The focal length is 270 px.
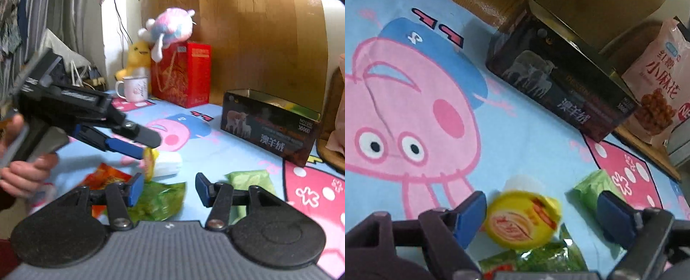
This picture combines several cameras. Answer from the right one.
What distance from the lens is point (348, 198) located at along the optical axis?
0.124 m

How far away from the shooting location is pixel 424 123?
0.194 m

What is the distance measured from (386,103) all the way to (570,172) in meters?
0.196

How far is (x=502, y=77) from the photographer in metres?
0.315

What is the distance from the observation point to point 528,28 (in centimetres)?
27.7

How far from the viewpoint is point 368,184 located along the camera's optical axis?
138 mm

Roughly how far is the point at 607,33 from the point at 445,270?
515 mm

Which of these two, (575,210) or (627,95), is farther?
(627,95)

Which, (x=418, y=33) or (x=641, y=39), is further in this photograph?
(x=641, y=39)

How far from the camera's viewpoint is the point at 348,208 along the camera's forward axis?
121 mm

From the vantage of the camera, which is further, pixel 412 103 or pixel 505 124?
pixel 505 124

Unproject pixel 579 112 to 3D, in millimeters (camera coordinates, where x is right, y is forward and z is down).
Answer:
(82, 351, -36)

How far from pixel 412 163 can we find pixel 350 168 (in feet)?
0.141

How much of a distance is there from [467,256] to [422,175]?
10.7 cm

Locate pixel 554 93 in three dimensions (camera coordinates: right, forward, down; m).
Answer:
(0.045, 0.330, -0.058)

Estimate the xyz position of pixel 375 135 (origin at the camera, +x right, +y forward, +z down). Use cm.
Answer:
(-9.3, 15.9, -0.2)

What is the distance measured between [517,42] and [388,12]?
15.0cm

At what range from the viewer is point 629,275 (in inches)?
2.31

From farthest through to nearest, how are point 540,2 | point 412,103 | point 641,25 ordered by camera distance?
point 641,25 > point 540,2 > point 412,103

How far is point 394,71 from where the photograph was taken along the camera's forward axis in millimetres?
203

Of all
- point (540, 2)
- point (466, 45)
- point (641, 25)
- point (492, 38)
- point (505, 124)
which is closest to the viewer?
point (505, 124)

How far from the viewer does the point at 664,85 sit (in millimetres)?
473

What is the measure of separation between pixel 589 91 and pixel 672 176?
1.339 feet
